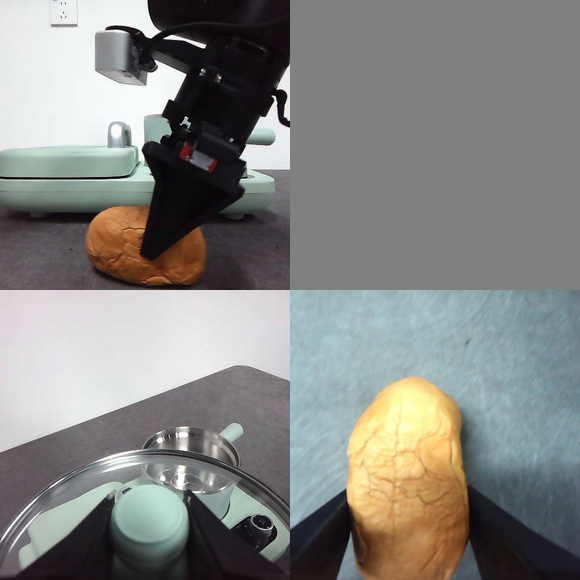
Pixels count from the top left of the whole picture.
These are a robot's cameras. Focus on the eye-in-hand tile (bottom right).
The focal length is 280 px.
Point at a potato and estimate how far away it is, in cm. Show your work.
Position in the image: (406, 487)
Edge pixels: (348, 478), (465, 478)
Apparent size = 465 − 348 = 117 px
True size ≈ 4.3 cm
Distance = focal length × true size ÷ apparent size = 280 × 4.3 ÷ 117 = 10.3 cm
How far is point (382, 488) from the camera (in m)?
0.098
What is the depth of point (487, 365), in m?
0.157
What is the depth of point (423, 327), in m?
0.157
